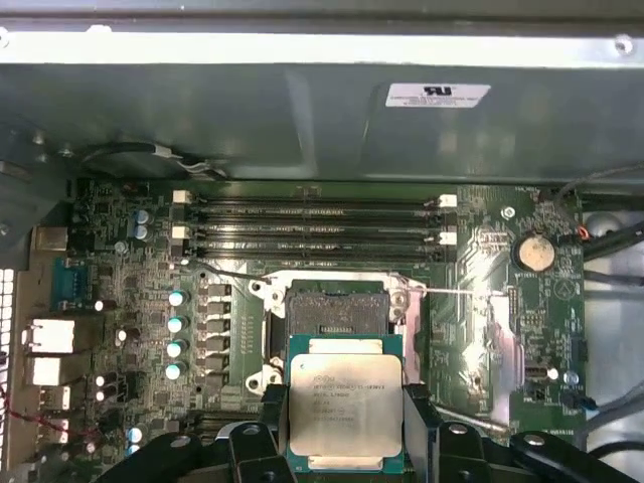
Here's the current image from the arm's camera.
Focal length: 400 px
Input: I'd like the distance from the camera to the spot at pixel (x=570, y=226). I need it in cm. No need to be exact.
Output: Approximately 23 centimeters
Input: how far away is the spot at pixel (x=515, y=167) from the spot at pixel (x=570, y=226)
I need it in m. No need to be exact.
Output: Approximately 0.06 meters
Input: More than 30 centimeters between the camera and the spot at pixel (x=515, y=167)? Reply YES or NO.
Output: NO
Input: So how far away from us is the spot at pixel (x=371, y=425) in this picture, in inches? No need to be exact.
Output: Approximately 6 inches
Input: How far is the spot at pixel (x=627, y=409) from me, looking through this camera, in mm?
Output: Approximately 187 millimeters
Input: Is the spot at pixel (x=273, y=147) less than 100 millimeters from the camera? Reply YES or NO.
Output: NO
